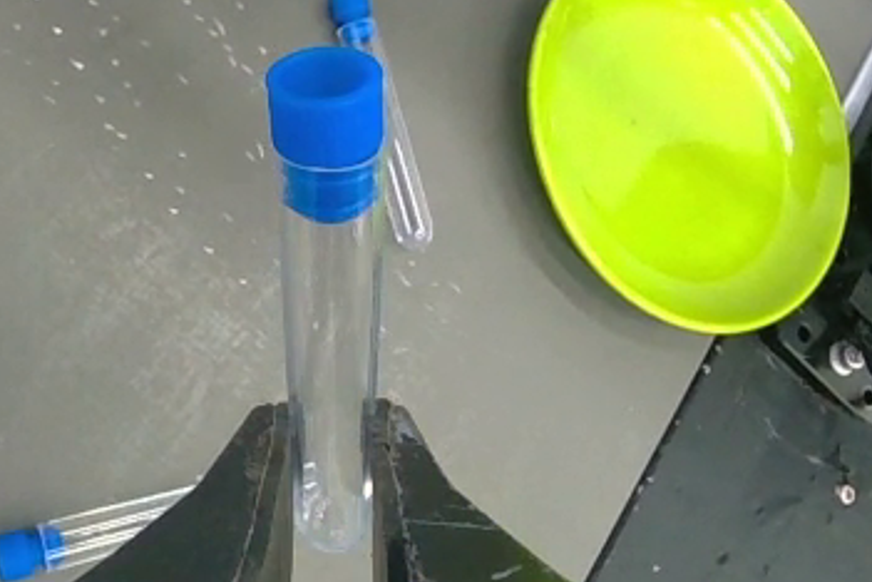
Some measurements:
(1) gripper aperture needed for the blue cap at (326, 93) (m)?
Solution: 0.012 m
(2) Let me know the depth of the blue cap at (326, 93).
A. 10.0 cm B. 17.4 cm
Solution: A
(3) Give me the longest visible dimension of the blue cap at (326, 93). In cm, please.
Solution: 1.9 cm
